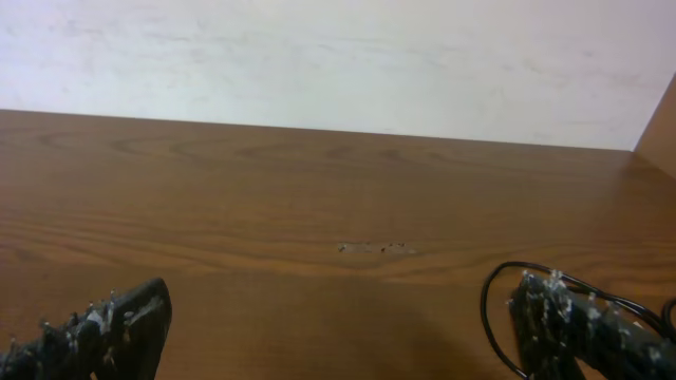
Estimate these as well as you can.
Comparing the spot at pixel (414, 80) with the spot at pixel (243, 321), the nearer to the camera is the spot at pixel (243, 321).
Comparing the spot at pixel (604, 239) with the spot at pixel (413, 131), the nearer to the camera is the spot at pixel (604, 239).
Comparing the spot at pixel (300, 261) with the spot at pixel (217, 304), the nearer to the camera is the spot at pixel (217, 304).
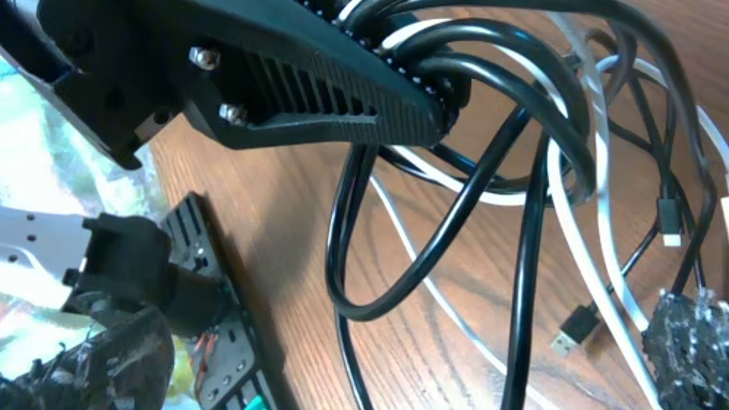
Comparing the spot at pixel (658, 349) with the spot at pixel (193, 365), the nearer to the camera is the spot at pixel (658, 349).
Comparing the spot at pixel (10, 174) with the spot at pixel (255, 308), the nearer to the camera is the spot at pixel (255, 308).
Comparing the spot at pixel (334, 62) with the spot at pixel (34, 158), the nearer to the camera is the spot at pixel (334, 62).
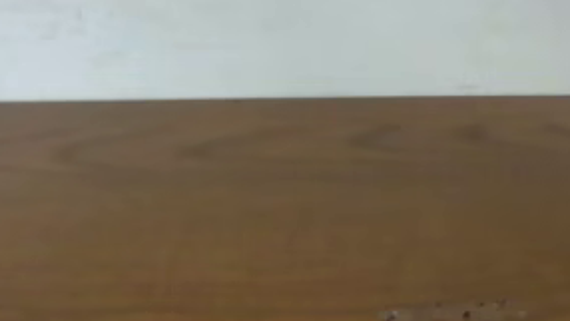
Comparing the spot at pixel (202, 272) with the spot at pixel (266, 38), the nearer to the camera is the spot at pixel (202, 272).
Comparing the spot at pixel (363, 154) with the spot at pixel (317, 40), the nearer to the camera is the spot at pixel (363, 154).
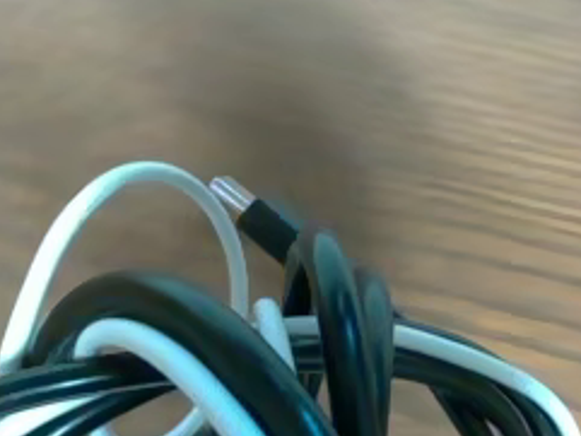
Comparing the spot at pixel (44, 145) with the spot at pixel (517, 99), the nearer to the camera is the spot at pixel (44, 145).
